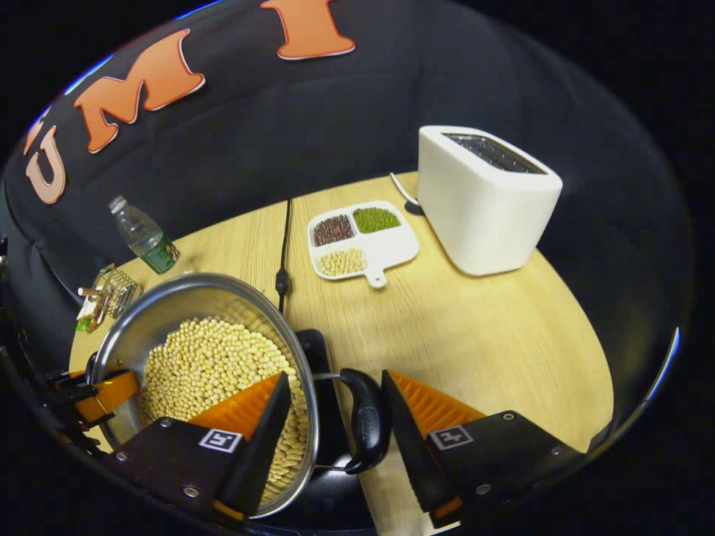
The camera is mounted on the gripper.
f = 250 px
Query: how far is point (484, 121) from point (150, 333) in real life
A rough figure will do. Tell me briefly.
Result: About 67 cm apart.
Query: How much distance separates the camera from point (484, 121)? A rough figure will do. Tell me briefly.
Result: Estimated at 34 cm.
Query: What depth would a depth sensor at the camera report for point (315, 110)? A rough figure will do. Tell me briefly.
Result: Approximately 30 cm.
